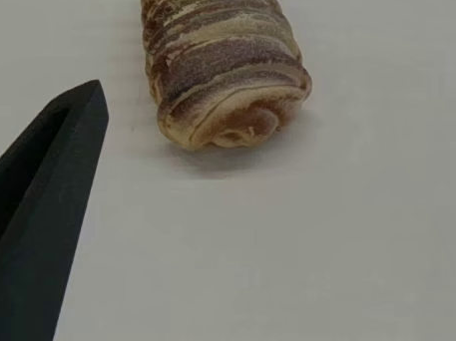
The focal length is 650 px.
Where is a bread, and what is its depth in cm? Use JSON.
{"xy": [229, 81], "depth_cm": 26.3}
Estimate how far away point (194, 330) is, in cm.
22.0
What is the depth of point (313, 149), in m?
0.29
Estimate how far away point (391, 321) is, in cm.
22.2
